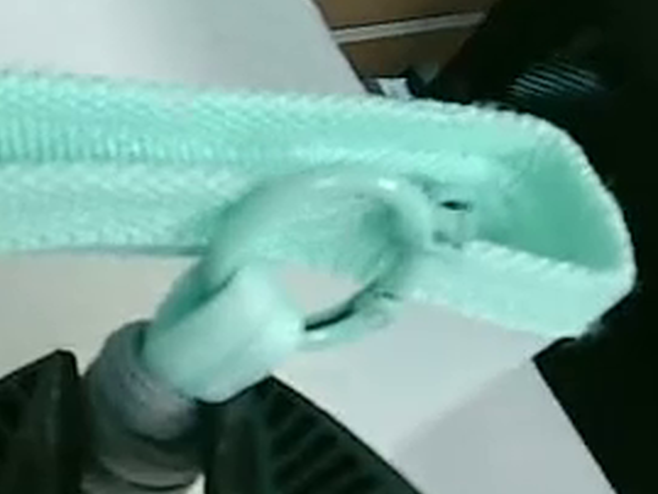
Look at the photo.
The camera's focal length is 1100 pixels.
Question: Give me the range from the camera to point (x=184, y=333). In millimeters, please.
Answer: Point (x=184, y=333) sits 116 millimeters from the camera.

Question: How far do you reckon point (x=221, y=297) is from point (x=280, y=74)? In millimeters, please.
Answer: The distance from point (x=221, y=297) to point (x=280, y=74) is 340 millimeters.

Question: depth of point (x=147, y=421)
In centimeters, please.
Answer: Measured from the camera, point (x=147, y=421) is 12.0 centimeters away.

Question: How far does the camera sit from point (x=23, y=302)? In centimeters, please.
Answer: Measured from the camera, point (x=23, y=302) is 32.6 centimeters away.

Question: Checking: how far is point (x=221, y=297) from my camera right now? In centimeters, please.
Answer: Looking through the camera, point (x=221, y=297) is about 11.3 centimeters away.

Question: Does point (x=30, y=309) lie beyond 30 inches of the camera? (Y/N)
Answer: N

